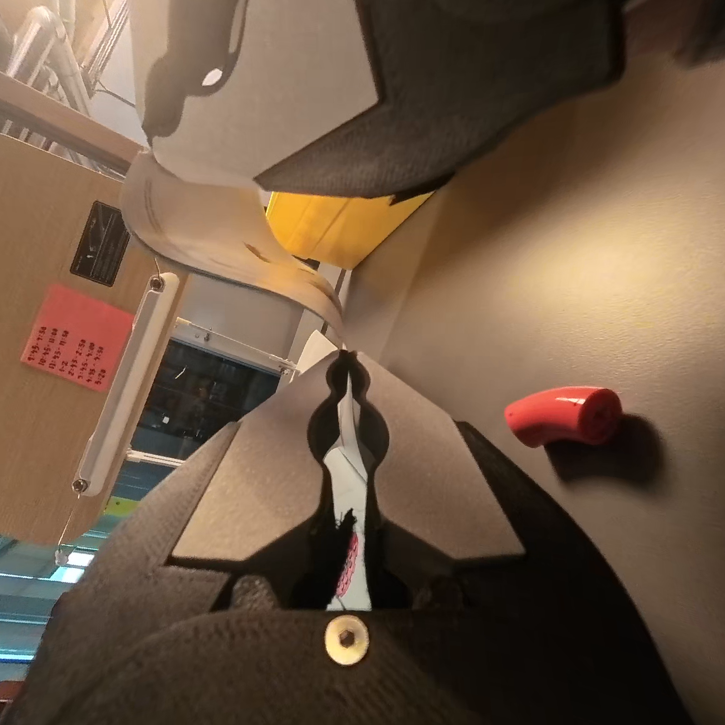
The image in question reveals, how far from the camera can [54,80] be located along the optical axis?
9.273 feet

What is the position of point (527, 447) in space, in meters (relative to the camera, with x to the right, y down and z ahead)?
(0.055, 0.030, 0.123)

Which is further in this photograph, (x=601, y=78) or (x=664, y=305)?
(x=664, y=305)

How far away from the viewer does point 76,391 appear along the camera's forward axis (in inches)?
12.89

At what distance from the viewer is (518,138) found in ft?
0.674

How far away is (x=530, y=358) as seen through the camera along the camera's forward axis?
0.138 m

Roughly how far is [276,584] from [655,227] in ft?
0.461

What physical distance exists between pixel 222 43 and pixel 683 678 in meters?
0.174

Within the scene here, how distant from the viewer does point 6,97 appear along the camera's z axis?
223.2 cm

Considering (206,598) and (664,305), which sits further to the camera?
(664,305)

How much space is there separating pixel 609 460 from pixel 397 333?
16.0 centimetres

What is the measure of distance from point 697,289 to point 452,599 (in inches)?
3.95

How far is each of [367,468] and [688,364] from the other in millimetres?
153

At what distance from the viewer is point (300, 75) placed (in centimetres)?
7.2

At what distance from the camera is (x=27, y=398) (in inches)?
12.69

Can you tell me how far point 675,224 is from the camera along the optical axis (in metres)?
0.110

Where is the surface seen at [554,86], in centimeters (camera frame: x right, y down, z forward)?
(2.5, -3.6, 5.3)

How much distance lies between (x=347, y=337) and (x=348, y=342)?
0.034ft

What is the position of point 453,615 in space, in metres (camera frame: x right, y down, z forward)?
(0.013, 0.037, 0.050)

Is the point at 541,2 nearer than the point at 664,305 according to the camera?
Yes

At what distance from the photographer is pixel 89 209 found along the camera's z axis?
338mm
